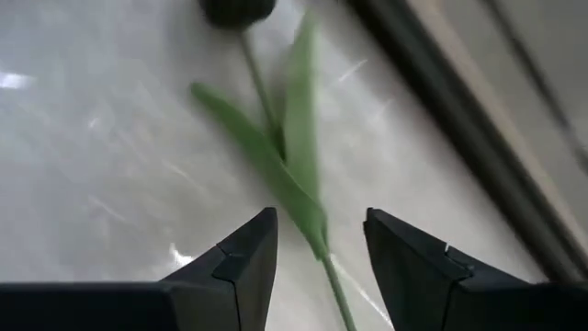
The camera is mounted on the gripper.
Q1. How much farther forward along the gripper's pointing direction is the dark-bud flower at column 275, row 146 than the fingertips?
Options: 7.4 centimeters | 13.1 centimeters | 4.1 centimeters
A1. 4.1 centimeters

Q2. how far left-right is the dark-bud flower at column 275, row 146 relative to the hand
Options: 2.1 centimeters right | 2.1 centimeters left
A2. 2.1 centimeters left

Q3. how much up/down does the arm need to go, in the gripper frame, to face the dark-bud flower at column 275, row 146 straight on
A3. 1.6 centimeters up

